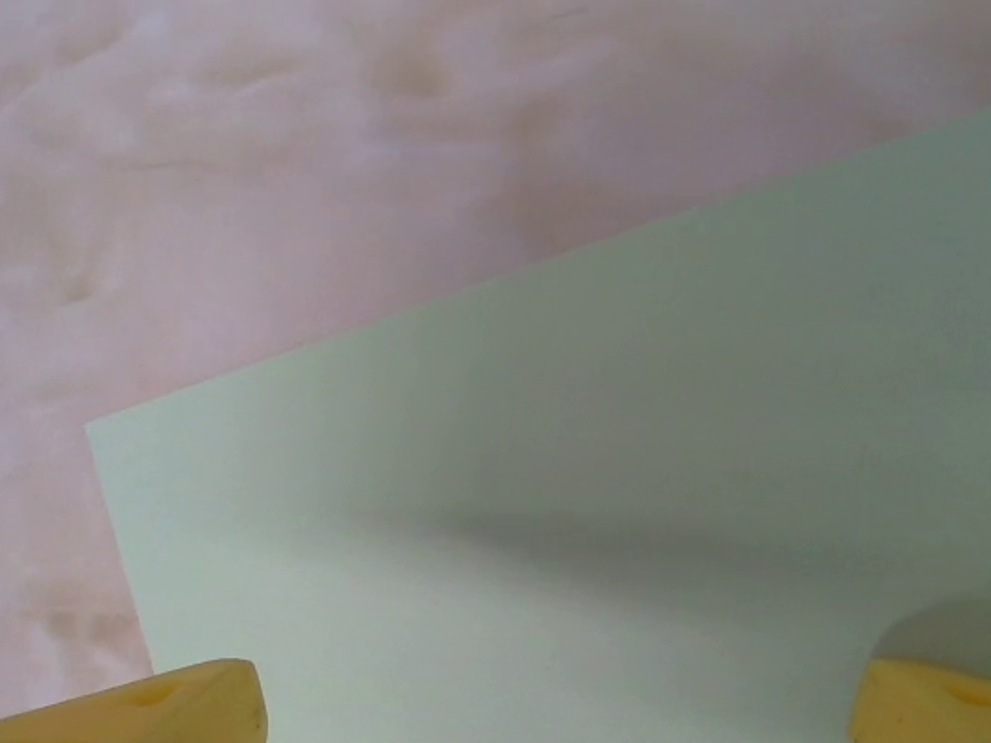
What is the forward (approach-axis) distance from the jaw tips to the pale mint-green paper sheet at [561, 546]? Report lengths in cm. A rough figure will do.
2 cm.
